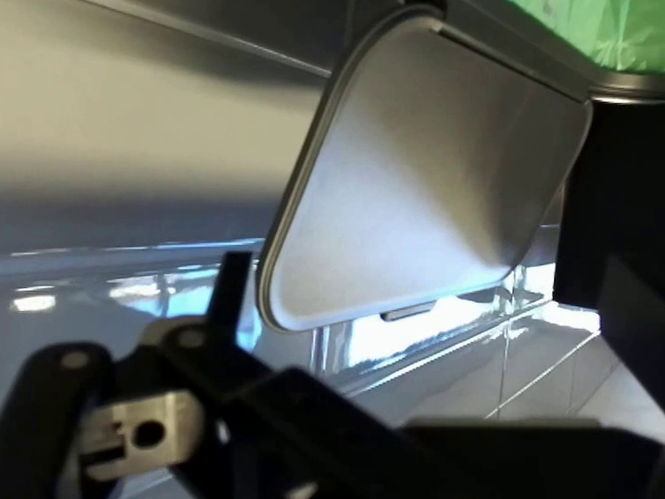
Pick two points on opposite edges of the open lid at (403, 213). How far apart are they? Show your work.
Real size ≈ 11.1 cm
Edge pixels: (344, 320), (489, 59)
Size in pixels = √((489 − 344)² + (320 − 59)²) = 299 px
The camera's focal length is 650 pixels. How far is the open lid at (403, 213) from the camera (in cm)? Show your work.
Distance from the camera = focal length × real size / size in pixels = 650 × 11.1 / 299 = 24.1 cm
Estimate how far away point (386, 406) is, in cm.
53.1
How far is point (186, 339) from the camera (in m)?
0.114
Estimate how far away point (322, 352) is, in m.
0.436
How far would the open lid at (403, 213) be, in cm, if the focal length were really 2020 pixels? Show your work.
Distance from the camera = focal length × real size / size in pixels = 2020 × 11.1 / 299 = 75.0 cm
